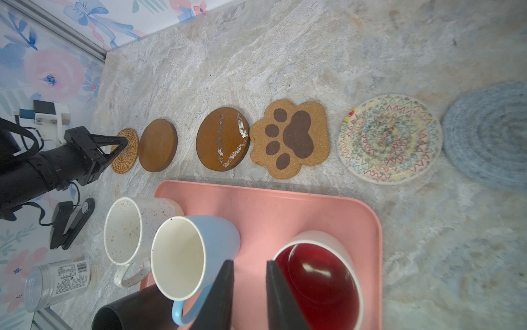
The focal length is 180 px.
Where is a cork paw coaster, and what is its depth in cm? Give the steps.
Position in the image: (289, 138)
Opposite edges: (251, 139), (328, 140)
Apparent size = sqrt((328 - 251)**2 + (140 - 139)**2) = 77 px
Actual size ~ 12.2 cm
Depth = focal length * actual size / apparent size = 180 * 12.2 / 77 = 28.5 cm
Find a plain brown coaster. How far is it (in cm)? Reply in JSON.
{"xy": [158, 143], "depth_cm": 40.8}
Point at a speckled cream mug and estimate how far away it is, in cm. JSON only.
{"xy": [140, 210], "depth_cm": 26.4}
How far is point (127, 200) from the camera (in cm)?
29.0
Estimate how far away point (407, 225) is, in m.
0.21
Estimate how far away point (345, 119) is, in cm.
25.6
